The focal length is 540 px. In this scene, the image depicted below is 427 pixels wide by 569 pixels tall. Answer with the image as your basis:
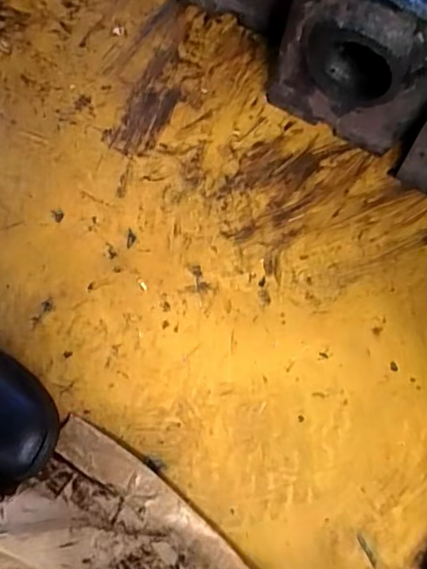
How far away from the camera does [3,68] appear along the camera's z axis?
621 mm

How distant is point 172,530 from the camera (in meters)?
0.486

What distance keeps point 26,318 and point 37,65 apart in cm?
30.9

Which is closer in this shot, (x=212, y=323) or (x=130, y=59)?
(x=212, y=323)

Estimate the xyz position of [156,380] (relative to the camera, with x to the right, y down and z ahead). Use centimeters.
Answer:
(-5.7, 9.4, 53.0)

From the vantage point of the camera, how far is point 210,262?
1.857 ft

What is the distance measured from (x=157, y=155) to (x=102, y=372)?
244 mm

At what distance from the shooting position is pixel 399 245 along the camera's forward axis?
0.579 m

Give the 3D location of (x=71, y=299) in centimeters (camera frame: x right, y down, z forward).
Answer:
(-14.5, 1.6, 54.7)

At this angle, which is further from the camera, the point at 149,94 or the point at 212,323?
the point at 149,94

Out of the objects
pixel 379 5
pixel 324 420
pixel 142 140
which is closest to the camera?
pixel 379 5

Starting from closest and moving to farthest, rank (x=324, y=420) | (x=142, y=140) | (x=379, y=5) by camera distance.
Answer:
1. (x=379, y=5)
2. (x=324, y=420)
3. (x=142, y=140)

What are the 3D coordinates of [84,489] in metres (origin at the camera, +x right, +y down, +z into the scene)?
(-0.117, 0.185, 0.489)

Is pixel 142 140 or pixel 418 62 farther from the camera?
pixel 142 140

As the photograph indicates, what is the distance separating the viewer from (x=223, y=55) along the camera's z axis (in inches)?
24.88

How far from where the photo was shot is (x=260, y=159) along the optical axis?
0.600m

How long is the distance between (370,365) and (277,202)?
0.194 m

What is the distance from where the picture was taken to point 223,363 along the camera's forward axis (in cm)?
54.0

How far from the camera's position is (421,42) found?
45.0 cm

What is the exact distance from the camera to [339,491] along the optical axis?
515 mm

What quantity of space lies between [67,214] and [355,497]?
1.319 ft

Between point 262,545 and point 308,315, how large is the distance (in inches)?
8.66

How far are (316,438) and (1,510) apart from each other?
29.1cm
